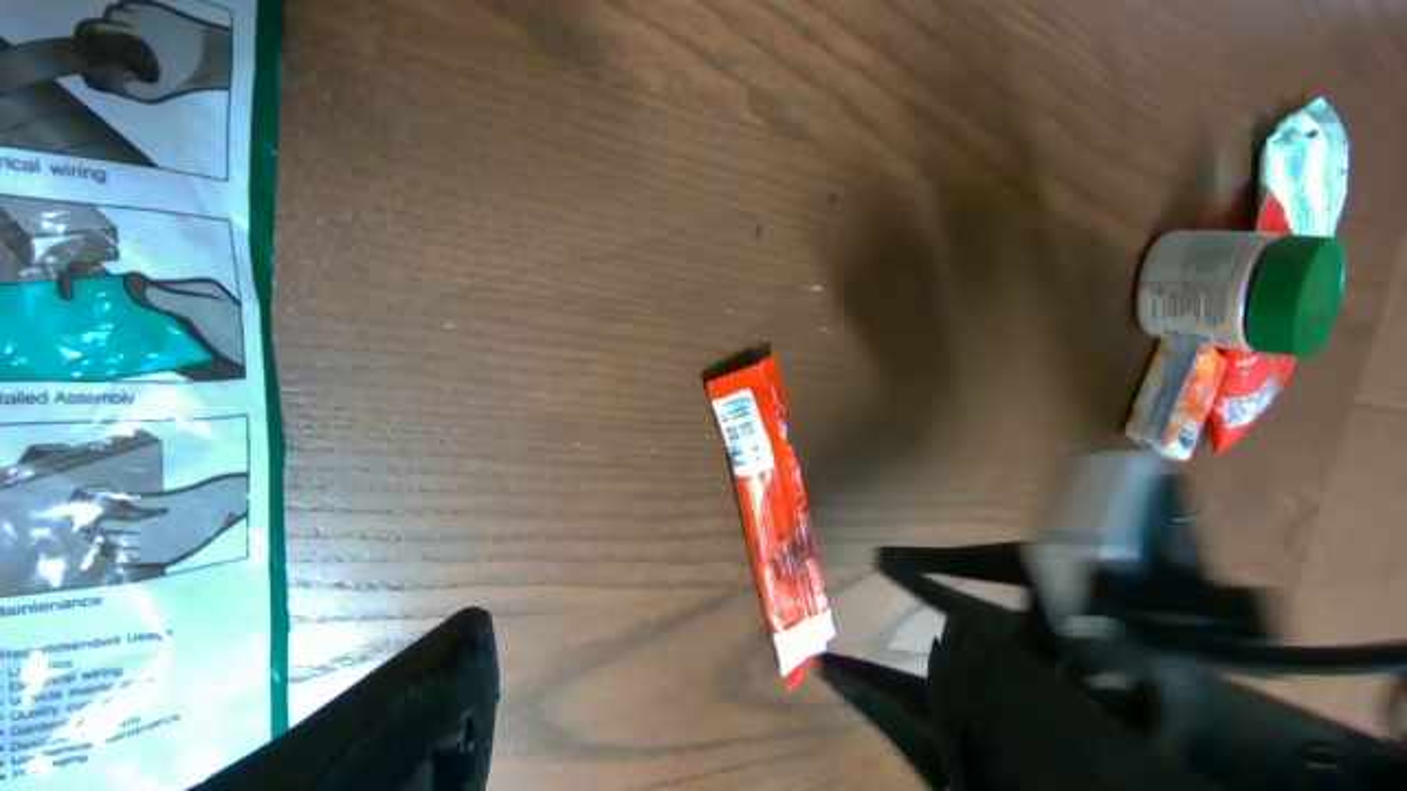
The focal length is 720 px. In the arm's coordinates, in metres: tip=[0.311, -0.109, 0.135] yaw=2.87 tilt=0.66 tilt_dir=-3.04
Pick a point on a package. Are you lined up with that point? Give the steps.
Package: pixel (744, 376)
Where the gripper would land if lowered straight down: (417, 417)
Error right in the image ~ 0.119 m
Error up in the image ~ 0.000 m
Image right, in the arm's axes = (cos(yaw), sin(yaw)) = (cos(2.87), sin(2.87)) = (-0.963, 0.268)
Image up, in the arm's axes = (-sin(yaw), cos(yaw)) = (-0.268, -0.963)
Move = error right * image right + error up * image up = 0.119 * (-0.963, 0.268) + 0.000 * (-0.268, -0.963) = (-0.115, 0.032) m
Target = tip + move = (0.311, -0.109) + (-0.115, 0.032) = (0.196, -0.077) m
Distance to move = sqrt((-0.115)**2 + 0.032**2) = 0.119 m
Lined up (within 0.02 m)? 0.119 >= 0.02, so no
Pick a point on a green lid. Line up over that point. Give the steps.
Green lid: pixel (1298, 282)
Where the gripper would land if lowered straight down: (417, 417)
Error right in the image ~ 0.412 m
Error up in the image ~ 0.033 m
Image right, in the arm's axes = (cos(yaw), sin(yaw)) = (cos(2.87), sin(2.87)) = (-0.963, 0.268)
Image up, in the arm's axes = (-sin(yaw), cos(yaw)) = (-0.268, -0.963)
Move = error right * image right + error up * image up = 0.412 * (-0.963, 0.268) + 0.033 * (-0.268, -0.963) = (-0.406, 0.079) m
Target = tip + move = (0.311, -0.109) + (-0.406, 0.079) = (-0.095, -0.030) m
Distance to move = sqrt((-0.406)**2 + 0.079**2) = 0.414 m
Lined up before moving (within 0.02 m)? 0.414 >= 0.02, so no
